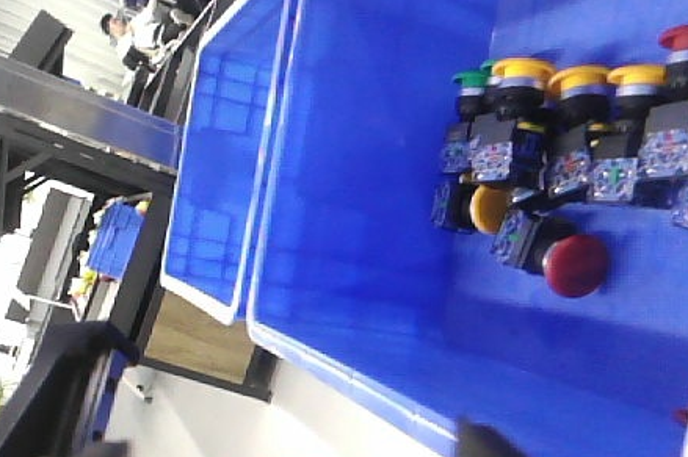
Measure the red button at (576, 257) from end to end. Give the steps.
Physical size ≈ 3.6 cm
Edges: (576, 235), (576, 296)
Size in the image = 296 − 235 = 61 px
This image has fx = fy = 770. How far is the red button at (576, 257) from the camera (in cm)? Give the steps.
Depth = focal length × physical size / size in the image = 770 × 3.6 / 61 = 45.4 cm
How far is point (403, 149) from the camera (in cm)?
60.8
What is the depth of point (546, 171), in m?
0.482
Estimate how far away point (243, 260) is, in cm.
62.8
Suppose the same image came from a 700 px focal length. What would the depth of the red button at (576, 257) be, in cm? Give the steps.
Depth = focal length × physical size / size in the image = 700 × 3.6 / 61 = 41.3 cm
